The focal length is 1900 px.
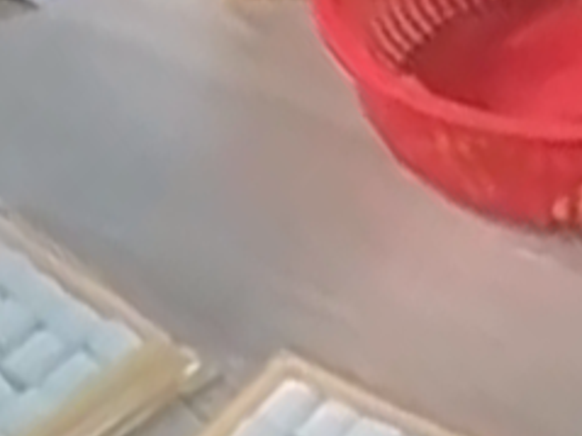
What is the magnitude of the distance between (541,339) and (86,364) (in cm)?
10.7

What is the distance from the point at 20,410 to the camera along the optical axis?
0.436 metres

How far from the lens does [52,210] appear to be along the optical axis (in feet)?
1.656

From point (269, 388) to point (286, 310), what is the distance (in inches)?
1.69

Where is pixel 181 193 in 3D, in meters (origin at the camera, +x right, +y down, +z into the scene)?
(-0.029, -0.006, 0.510)

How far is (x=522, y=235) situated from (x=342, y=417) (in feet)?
0.274

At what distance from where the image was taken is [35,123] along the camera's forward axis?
532mm

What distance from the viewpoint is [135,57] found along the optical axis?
0.557 meters

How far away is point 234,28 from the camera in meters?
0.563

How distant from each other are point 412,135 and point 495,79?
5.2 centimetres

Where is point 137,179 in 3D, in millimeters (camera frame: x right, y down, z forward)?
(-41, -10, 516)

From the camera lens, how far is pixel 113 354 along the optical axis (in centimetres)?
44.7

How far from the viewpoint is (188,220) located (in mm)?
501

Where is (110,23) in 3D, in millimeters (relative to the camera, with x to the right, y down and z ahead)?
(-52, -57, 569)

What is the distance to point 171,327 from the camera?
0.470 meters

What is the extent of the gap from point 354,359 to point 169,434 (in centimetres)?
4.8

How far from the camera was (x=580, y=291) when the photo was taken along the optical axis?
1.521 feet

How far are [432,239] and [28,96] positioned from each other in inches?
5.05
